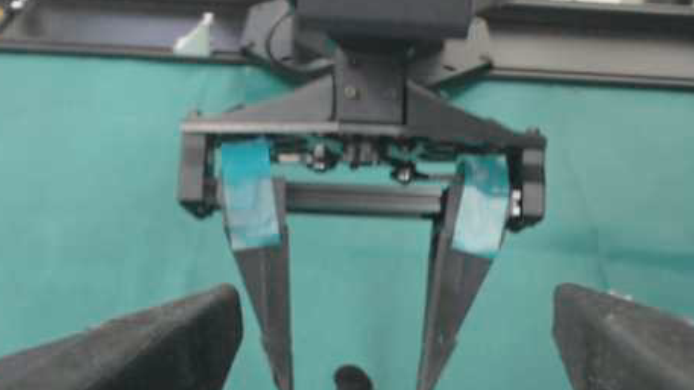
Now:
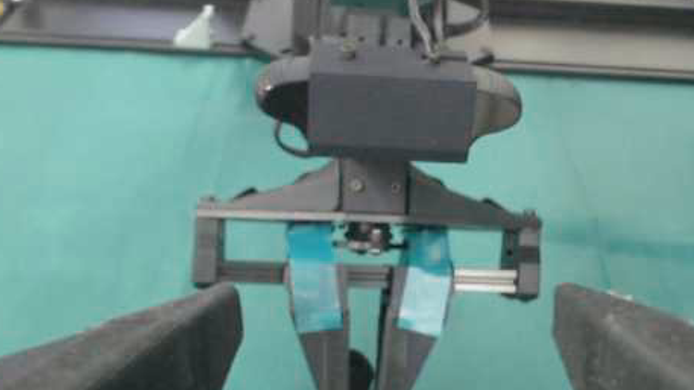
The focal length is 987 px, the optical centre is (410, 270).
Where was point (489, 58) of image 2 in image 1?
[488, 64]
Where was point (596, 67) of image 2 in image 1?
[595, 74]
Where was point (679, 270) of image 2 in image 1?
[679, 279]
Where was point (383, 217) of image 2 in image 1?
moved
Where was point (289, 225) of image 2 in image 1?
moved
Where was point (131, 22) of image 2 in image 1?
[130, 29]
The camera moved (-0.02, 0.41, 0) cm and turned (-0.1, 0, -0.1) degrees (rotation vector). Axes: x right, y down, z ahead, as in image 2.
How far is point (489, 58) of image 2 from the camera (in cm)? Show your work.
In image 1: (488, 64)
Lens distortion: small
Corrected for the turn = (488, 64) rotated by (0.1, 0, 0.1) degrees = (488, 62)
Disparity in y = 62 − 58 = 4 px, too small to triangulate
Depth by eye ≈ 78.5 cm
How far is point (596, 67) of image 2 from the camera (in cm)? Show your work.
In image 1: (595, 74)
Lens distortion: small
Corrected for the turn = (595, 74) rotated by (0.1, 0, 0.1) degrees = (595, 73)
Disparity in y = 73 − 67 = 6 px, too small to triangulate
Depth by eye ≈ 80.5 cm
